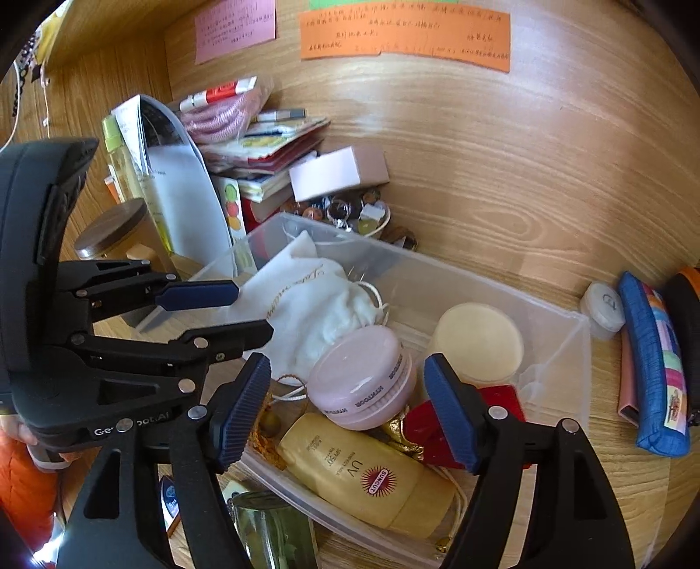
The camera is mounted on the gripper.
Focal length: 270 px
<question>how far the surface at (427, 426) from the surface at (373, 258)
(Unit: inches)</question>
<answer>4.8 inches</answer>
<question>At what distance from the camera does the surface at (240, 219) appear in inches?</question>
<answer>9.2 inches</answer>
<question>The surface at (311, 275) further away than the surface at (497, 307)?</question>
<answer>yes</answer>
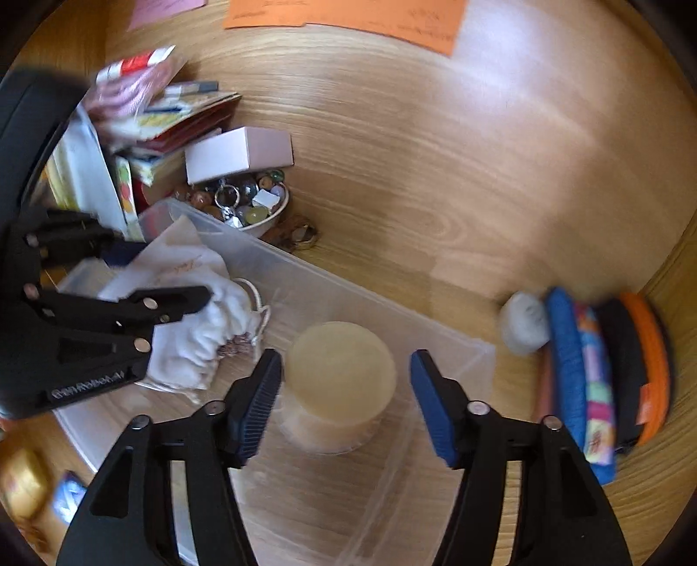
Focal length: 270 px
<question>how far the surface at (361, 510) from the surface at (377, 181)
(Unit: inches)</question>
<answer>10.2 inches</answer>
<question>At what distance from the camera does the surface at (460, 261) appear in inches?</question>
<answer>10.1 inches</answer>
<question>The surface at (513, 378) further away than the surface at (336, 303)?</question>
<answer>yes</answer>
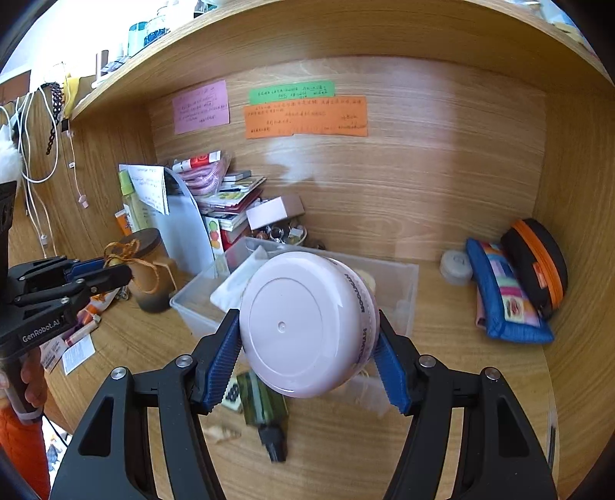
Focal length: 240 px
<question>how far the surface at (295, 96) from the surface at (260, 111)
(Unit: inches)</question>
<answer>2.7 inches</answer>
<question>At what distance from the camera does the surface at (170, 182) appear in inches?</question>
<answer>12.0 inches</answer>
